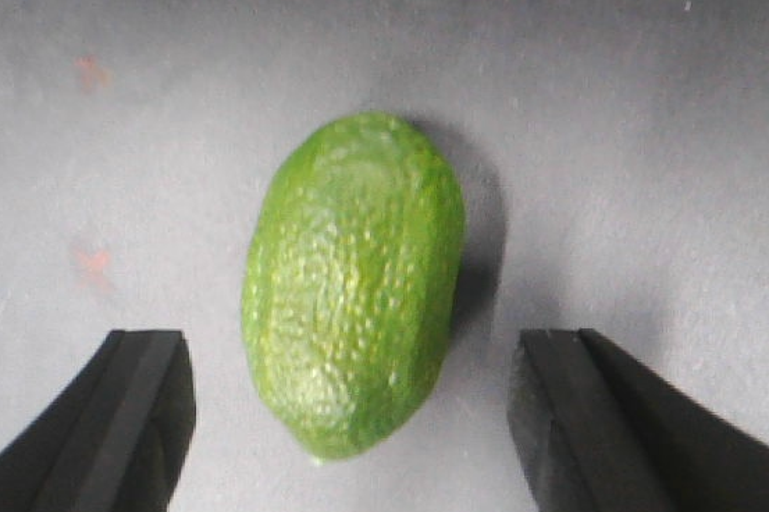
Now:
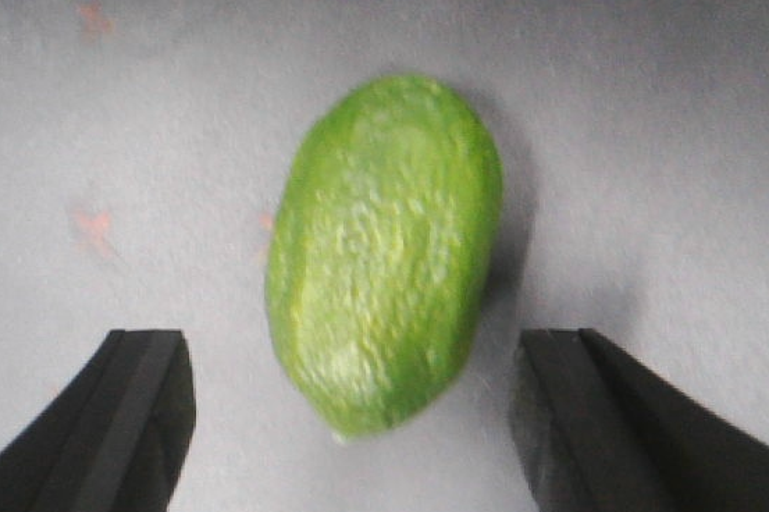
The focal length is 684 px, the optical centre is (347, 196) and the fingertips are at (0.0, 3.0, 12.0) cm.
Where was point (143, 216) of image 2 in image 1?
[139, 253]
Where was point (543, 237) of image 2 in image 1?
[514, 259]
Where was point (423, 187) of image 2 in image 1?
[377, 218]
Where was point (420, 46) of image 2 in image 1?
[390, 84]
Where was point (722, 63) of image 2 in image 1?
[681, 87]
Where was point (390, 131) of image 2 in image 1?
[346, 166]
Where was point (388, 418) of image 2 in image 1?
[355, 438]
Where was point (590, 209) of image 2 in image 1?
[560, 231]
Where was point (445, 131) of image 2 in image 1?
[399, 165]
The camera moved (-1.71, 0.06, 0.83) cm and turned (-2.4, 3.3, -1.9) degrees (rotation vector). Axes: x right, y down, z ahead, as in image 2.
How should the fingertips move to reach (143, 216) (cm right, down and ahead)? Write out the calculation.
In image 1: (139, 253)
Lens distortion: small
Corrected for the turn = (139, 253) rotated by (2.4, -3.3, 1.9) degrees = (94, 217)
Shift in x = 94 - 143 = -49 px
Pixels from centre = 94 - 347 = -253 px
Depth = (focal length * move right - pixels from centre * move ahead) / shift = (684 * (-1.71) - (-253) * 0.83) / (-49) = (-1169.64 - (-209.99)) / (-49) = -959.65 / (-49) = 19.6 cm
Right of the camera = (x - centre x) * depth / focal length = (143 - 347) * 19.6 / 684 = -5.8 cm
Down from the camera = (y - centre y) * depth / focal length = (216 - 196) * 19.6 / 684 = 0.6 cm
From the fingertips = (right, down, depth) - fingertips = (-5.8, 0.6, 19.6) - (0.0, 3.0, 12.0) = (-5.8, -2.4, 7.6) cm
Would closing now pinch that exact spot? no
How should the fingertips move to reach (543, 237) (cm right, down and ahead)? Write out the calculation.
In image 1: (514, 259)
Lens distortion: small
Corrected for the turn = (514, 259) rotated by (2.4, -3.3, 1.9) degrees = (471, 234)
Shift in x = 471 - 543 = -72 px
Pixels from centre = 471 - 347 = 124 px
Depth = (focal length * move right - pixels from centre * move ahead) / shift = (684 * (-1.71) - 124 * 0.83) / (-72) = (-1169.64 - 102.92) / (-72) = -1272.56 / (-72) = 17.7 cm
Right of the camera = (x - centre x) * depth / focal length = (543 - 347) * 17.7 / 684 = 5.1 cm
Down from the camera = (y - centre y) * depth / focal length = (237 - 196) * 17.7 / 684 = 1.1 cm
From the fingertips = (right, down, depth) - fingertips = (5.1, 1.1, 17.7) - (0.0, 3.0, 12.0) = (5.1, -1.9, 5.7) cm
Would closing now pinch that exact spot? no
